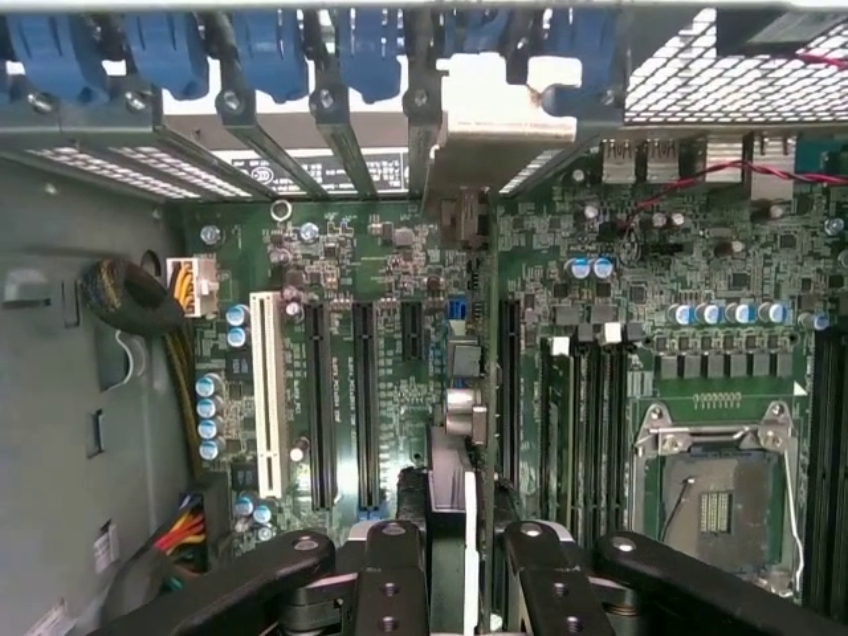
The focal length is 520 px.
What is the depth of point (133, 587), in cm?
17.1
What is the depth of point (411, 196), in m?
0.219
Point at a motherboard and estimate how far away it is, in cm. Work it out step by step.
Location: (652, 351)
Edge pixels: (195, 338), (811, 389)
Size in the image = √((811 - 195)² + (389 - 338)²) = 618 px
True size ≈ 27.3 cm
Depth = focal length × true size / size in the image = 520 × 27.3 / 618 = 23.0 cm
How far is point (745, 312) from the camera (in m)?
0.220
